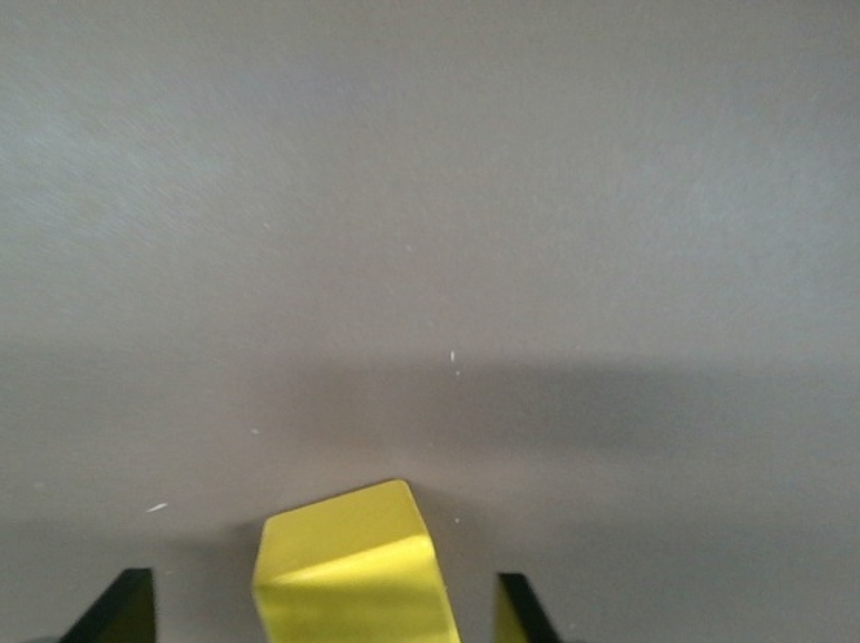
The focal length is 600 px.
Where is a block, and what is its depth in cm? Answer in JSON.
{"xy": [351, 597], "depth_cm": 15.7}
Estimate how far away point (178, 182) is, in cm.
18.8
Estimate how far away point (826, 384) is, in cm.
20.9
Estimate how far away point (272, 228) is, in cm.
19.2
